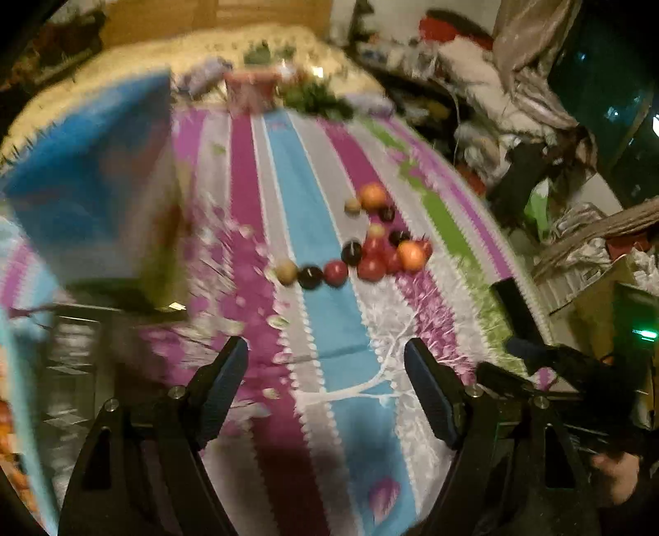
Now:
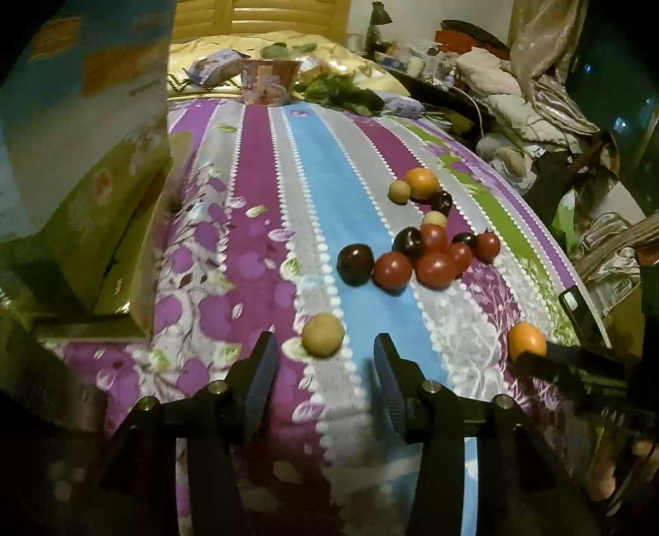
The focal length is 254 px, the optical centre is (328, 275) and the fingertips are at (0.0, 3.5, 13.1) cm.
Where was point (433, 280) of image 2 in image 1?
[369, 276]
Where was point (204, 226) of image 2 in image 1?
[214, 246]
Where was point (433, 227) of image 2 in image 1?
[374, 238]
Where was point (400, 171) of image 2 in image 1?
[358, 185]
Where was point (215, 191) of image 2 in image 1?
[216, 217]
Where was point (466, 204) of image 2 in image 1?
[411, 211]
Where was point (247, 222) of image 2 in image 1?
[241, 241]
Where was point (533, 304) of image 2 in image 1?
[457, 293]
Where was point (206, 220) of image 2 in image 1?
[214, 242]
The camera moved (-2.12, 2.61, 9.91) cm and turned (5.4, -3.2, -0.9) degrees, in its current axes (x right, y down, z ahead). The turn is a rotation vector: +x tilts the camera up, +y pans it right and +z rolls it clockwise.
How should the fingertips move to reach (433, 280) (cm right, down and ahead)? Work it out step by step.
Match in image 1: (369, 276)
Lens distortion: too large to triangulate
Depth: about 18.3 cm
Right of the camera: about 8.0 cm
Down from the camera: about 0.4 cm
From the fingertips = (right, down, depth) - fingertips = (8.0, 0.4, 18.3) - (0.0, 3.5, 13.1) = (8.0, -3.1, 5.2) cm
If I closed now, would that point be between the fingertips? no
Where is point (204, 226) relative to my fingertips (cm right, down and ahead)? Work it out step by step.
Match in image 1: (214, 246)
Lens distortion: large, but it mostly cancels out here
With the camera's turn undone = (214, 246) rotated by (-5.4, 3.2, 0.9) degrees = (232, 269)
Disparity in y = 269 - 226 = 43 px
Pixels from centre = 269 - 275 = -6 px
Depth = (focal length * move down - pixels from centre * move ahead) / disparity = (254 * 2.61 - (-6) * 9.91) / 43 = (662.94 - (-59.46)) / 43 = 722.4 / 43 = 16.8 cm
Right of the camera: about -9.1 cm
Down from the camera: about -3.6 cm
From the fingertips = (right, down, depth) - fingertips = (-9.1, -3.6, 16.8) - (0.0, 3.5, 13.1) = (-9.1, -7.1, 3.7) cm
If I closed now, would that point be between the fingertips? no
